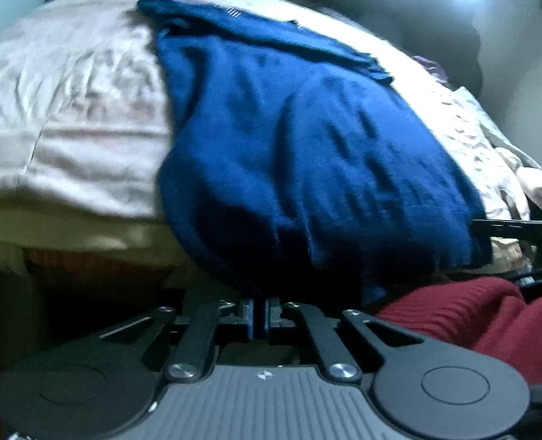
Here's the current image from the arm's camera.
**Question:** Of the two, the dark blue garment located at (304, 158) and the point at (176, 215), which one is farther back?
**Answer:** The dark blue garment located at (304, 158) is the farther one.

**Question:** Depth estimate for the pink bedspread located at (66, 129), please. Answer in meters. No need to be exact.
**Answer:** Roughly 0.12 m from the viewpoint.

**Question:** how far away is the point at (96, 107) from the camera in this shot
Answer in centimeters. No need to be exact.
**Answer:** Around 14 cm.

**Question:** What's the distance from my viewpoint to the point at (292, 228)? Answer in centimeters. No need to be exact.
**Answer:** Its depth is about 13 cm.

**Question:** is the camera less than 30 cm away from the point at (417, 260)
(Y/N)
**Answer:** Y

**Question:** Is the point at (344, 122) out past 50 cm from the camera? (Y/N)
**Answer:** N

